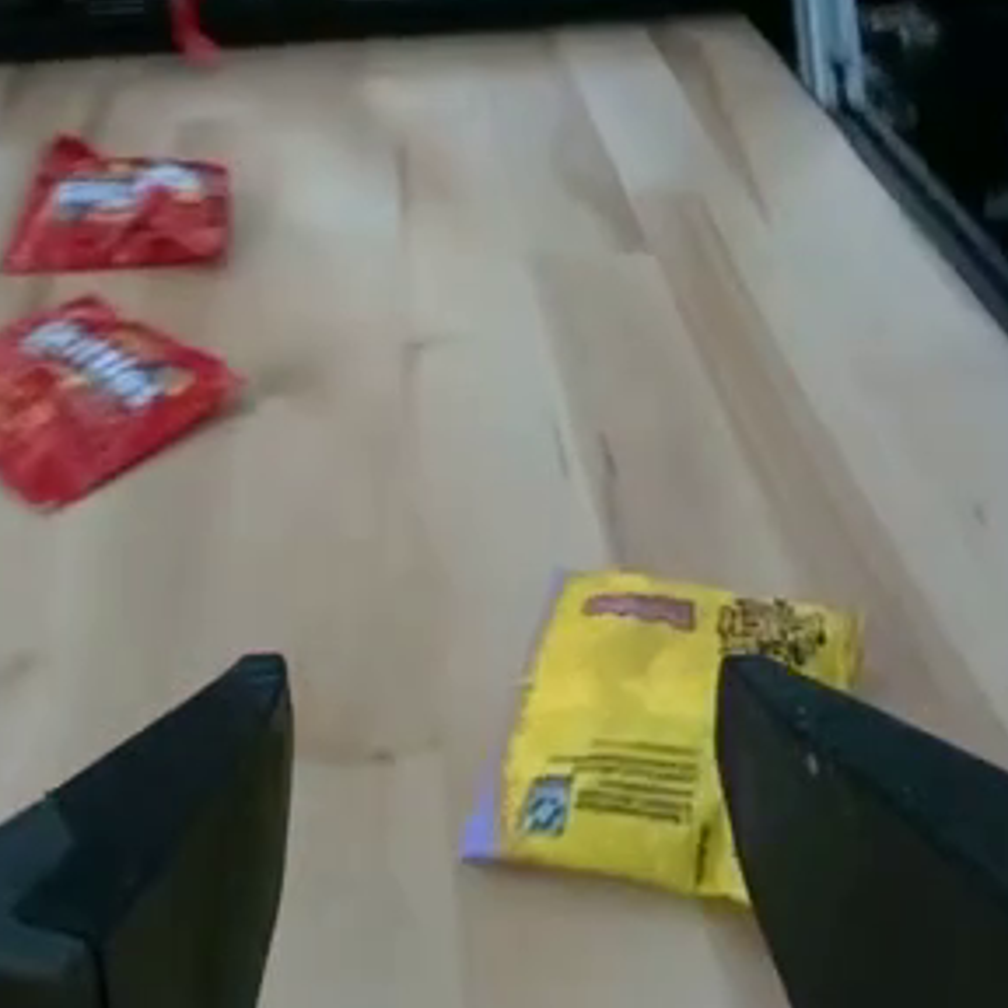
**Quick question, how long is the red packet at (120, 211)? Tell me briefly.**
Around 77 mm, longest side.

